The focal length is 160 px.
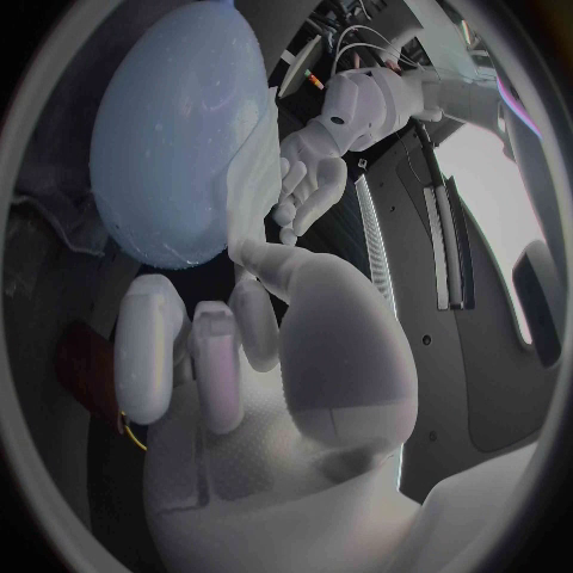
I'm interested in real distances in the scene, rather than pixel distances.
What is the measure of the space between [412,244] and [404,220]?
306 mm

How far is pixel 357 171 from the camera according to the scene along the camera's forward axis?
2278 millimetres

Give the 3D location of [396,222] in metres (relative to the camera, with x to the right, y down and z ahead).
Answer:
(1.392, -0.618, 1.597)

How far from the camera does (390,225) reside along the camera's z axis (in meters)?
1.660

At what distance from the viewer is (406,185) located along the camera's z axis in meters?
1.571

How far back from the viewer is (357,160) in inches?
87.12

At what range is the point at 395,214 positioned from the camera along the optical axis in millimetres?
1633

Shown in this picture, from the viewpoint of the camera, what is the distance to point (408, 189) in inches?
60.08

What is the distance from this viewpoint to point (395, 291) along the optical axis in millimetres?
1407

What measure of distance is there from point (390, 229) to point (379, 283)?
2.175 ft

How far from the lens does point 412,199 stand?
1463mm

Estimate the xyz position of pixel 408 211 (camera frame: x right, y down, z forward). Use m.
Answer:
(1.508, -0.709, 1.480)

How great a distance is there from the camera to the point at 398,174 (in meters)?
1.715

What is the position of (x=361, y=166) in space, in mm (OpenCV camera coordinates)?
(1339, -1627, 2242)
